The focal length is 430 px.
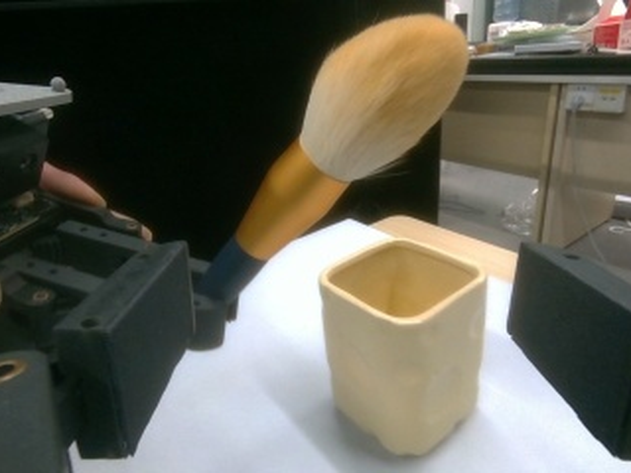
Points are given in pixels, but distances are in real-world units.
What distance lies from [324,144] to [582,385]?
8.5cm

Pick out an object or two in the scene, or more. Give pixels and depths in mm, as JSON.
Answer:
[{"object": "brush", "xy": [328, 156], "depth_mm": 127}, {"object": "cup", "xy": [405, 349], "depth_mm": 226}]

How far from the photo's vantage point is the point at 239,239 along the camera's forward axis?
15.9cm

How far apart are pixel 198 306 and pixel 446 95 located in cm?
11.7

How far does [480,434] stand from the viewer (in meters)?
0.280

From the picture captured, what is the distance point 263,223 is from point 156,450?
0.228 m

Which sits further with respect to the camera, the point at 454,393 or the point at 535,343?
the point at 454,393

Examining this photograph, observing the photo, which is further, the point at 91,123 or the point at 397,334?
the point at 91,123

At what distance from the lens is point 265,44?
0.755 m

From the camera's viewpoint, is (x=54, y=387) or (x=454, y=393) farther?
(x=454, y=393)

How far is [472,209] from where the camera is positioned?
226.7cm

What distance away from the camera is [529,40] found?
5.312 feet

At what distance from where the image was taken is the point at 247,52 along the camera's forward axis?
2.418ft

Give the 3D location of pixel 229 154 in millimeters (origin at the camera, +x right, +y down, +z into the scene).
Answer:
(-154, -147, 768)

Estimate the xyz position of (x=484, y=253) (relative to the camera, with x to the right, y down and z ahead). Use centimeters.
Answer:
(20.8, 2.1, 53.0)

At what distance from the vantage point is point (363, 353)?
24.8 centimetres

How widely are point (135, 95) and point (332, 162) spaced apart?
2.008 feet

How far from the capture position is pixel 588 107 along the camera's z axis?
1360 mm
